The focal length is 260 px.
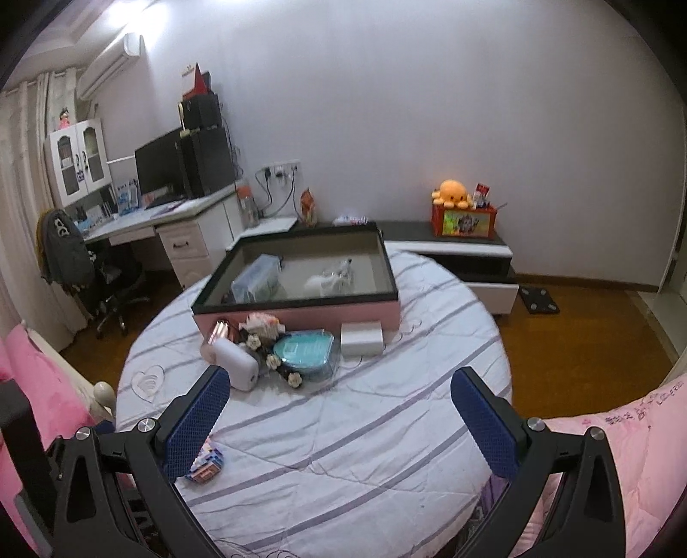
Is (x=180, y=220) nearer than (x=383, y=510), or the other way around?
(x=383, y=510)

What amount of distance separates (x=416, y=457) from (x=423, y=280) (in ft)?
0.933

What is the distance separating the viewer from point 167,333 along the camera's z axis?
14.53 inches

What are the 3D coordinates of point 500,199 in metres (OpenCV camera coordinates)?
(0.948, -0.556, 1.272)

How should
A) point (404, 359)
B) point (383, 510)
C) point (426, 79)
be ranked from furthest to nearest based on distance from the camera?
point (426, 79) > point (404, 359) > point (383, 510)

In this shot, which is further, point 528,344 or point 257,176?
point 257,176

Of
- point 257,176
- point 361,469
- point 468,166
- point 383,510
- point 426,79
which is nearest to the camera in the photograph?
point 383,510

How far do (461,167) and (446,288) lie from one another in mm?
1193

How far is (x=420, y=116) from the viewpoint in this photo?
3.655ft

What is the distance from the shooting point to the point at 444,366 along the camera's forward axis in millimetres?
277

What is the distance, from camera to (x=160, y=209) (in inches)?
49.14

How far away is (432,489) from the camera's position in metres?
0.168

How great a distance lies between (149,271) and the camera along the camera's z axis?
6.863 feet

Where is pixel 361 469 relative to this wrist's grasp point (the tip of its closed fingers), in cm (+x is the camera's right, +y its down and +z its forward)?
(1.9, 11.7, 6.5)

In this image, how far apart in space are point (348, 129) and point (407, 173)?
40.4cm

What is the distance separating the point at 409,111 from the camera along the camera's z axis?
1107 mm

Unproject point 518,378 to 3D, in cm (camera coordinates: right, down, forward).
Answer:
(81.5, 38.2, 95.1)

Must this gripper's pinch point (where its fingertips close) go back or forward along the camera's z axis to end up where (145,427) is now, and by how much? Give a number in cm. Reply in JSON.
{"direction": "back", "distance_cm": 7.0}

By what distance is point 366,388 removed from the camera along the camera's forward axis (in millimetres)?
270

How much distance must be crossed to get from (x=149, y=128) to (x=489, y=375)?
90.24 inches

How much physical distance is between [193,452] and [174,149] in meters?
1.780

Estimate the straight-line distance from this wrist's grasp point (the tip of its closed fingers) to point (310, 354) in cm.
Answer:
16.0

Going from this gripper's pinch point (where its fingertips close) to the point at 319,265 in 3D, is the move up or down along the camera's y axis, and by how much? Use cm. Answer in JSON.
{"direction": "up", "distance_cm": 8.9}

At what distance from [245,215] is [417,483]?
1573 millimetres

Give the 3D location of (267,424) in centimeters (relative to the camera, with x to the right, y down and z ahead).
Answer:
(-7.3, 13.4, 24.2)

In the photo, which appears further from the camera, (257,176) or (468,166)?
(257,176)

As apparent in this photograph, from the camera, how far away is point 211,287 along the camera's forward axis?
38.8cm
